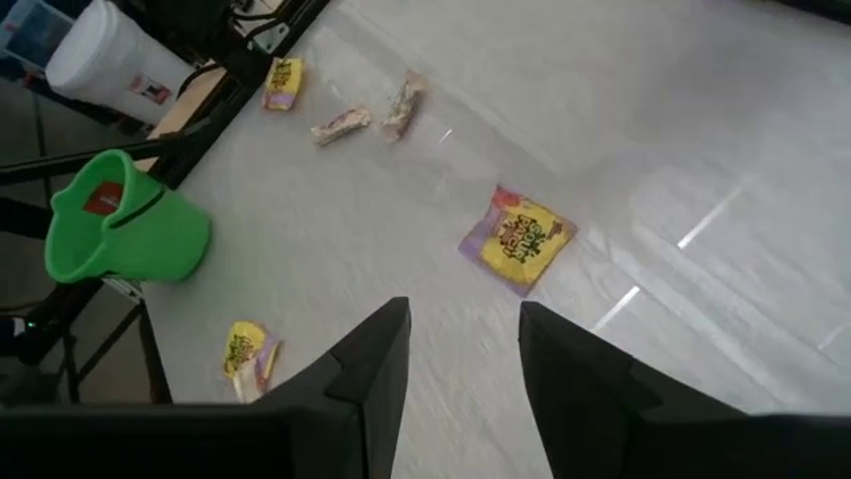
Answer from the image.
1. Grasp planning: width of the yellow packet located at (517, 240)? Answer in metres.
0.077
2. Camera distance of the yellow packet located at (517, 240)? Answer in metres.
0.377
